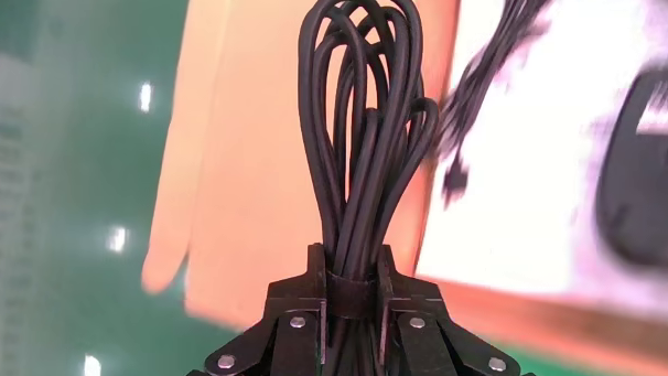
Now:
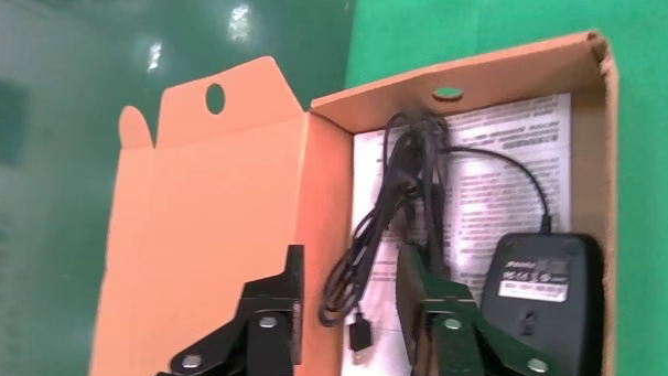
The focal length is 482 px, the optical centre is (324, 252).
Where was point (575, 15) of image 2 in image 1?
out of view
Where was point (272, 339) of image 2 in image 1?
on the gripper
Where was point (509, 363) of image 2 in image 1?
on the gripper
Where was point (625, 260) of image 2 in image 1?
out of view
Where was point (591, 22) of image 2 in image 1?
out of view
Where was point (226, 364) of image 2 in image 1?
on the gripper
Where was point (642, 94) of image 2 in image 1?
out of view
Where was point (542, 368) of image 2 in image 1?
on the gripper
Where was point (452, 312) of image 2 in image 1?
on the gripper
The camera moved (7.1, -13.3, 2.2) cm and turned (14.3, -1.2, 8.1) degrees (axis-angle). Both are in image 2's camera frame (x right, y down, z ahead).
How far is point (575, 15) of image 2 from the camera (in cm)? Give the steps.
In image 1: out of view, so can't triangulate
Depth by eye ~ 26.0 cm
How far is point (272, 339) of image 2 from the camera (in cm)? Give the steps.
In image 1: it moves with the camera, so can't triangulate
Depth by eye ~ 11.4 cm
